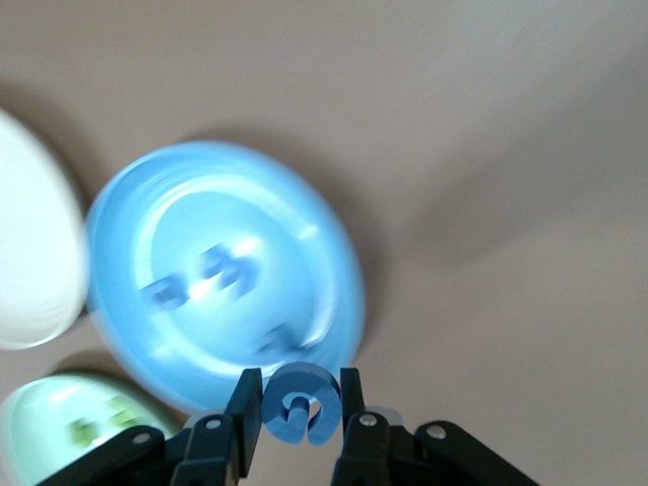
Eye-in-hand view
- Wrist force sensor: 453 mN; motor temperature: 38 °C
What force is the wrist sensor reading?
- 453 mN
- Would the small blue letter @ x=298, y=406 be more than 9.2 cm from the camera in this shot?
- yes
- how far away is the point at x=102, y=151 from the point at x=175, y=18
Answer in a sentence.
- As the crow flies, the point at x=175, y=18 to the point at x=102, y=151 is 10.1 cm.
- If you stretched a string from the small blue letter @ x=298, y=406 straight to the point at x=449, y=363, how long would it be? Answer in a sentence.
- From the small blue letter @ x=298, y=406 to the point at x=449, y=363 it is 14.4 cm.
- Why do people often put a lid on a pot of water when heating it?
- A lid traps heat and steam, so the water boils sooner.
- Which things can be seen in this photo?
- There are blue, white and pale green dishes, some small blue and green pieces, and a black gripper holding a curved blue piece.
- How far off is the point at x=81, y=155 from whoever took this picture? Answer in a sentence.
- From the lens, the point at x=81, y=155 is about 26.8 cm away.
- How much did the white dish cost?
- The photo can't tell that.
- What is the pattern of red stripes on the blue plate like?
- The blue plate has no red stripes; it is plain blue.
